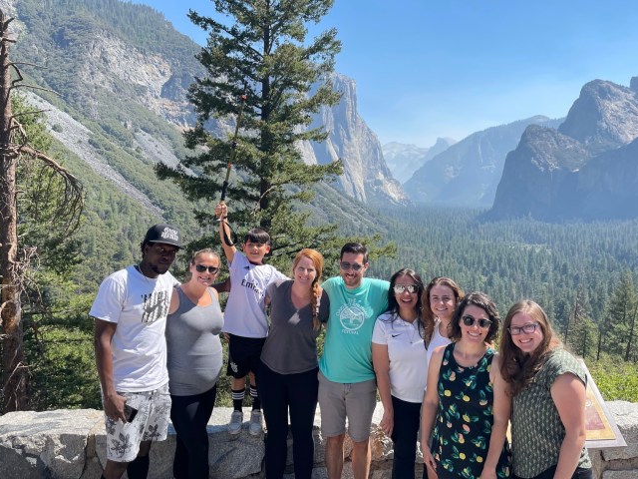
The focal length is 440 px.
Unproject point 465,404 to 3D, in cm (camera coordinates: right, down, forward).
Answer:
(79, 89, 237)

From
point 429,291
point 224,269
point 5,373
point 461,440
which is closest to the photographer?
point 461,440

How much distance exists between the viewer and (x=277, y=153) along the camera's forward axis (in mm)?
11047

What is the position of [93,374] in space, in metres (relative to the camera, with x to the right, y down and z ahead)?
(-7.23, 4.32, 14.02)

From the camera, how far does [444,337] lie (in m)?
2.78

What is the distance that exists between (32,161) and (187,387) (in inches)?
208

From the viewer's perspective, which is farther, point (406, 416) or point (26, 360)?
point (26, 360)

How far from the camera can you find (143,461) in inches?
112

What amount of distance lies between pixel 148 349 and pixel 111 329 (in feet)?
0.82

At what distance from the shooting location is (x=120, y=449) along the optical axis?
2597 mm

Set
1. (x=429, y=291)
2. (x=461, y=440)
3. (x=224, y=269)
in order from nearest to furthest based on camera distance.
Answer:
1. (x=461, y=440)
2. (x=429, y=291)
3. (x=224, y=269)

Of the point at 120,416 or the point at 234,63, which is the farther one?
the point at 234,63

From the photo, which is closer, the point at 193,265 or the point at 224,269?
the point at 193,265

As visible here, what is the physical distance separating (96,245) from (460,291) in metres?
82.4

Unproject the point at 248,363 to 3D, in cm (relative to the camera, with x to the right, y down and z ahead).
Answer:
(-53, 94, 332)

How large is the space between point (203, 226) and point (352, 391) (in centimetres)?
944

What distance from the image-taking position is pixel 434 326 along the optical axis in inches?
113

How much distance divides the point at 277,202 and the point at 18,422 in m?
8.56

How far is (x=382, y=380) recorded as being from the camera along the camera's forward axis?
288 centimetres

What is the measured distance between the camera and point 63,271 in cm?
1193

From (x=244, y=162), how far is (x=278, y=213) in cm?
150

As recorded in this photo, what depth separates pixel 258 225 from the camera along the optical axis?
1127 cm

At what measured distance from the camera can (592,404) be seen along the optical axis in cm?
276
